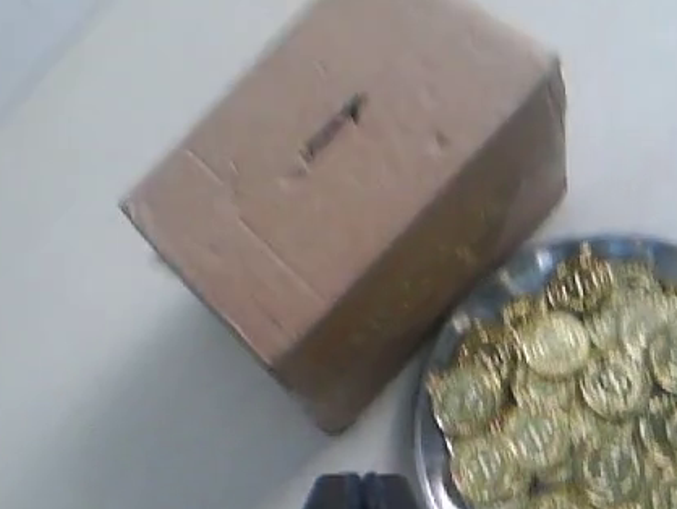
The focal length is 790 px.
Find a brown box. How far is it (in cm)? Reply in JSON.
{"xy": [384, 154], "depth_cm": 38.0}
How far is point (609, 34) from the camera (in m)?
0.491
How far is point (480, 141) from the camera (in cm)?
36.8
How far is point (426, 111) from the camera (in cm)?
38.2
